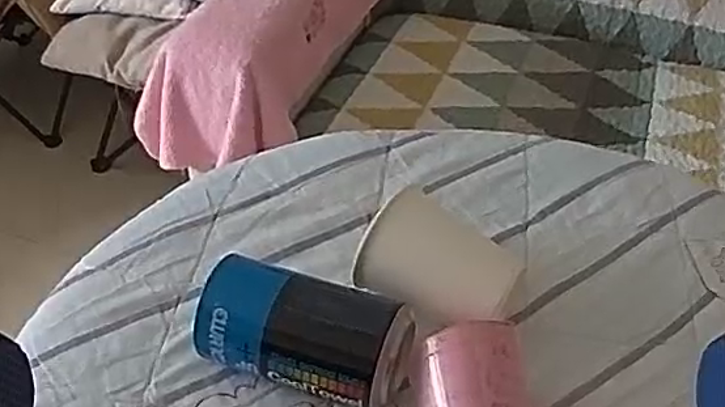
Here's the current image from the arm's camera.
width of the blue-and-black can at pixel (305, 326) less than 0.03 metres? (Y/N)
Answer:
N
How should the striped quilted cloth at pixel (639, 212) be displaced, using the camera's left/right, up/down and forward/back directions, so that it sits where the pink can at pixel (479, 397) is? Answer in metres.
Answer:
left 0.140 / down 0.065 / back 0.174
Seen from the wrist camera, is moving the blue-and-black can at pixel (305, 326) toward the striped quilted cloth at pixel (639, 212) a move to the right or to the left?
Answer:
right
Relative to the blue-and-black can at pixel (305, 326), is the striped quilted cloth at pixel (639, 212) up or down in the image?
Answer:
up
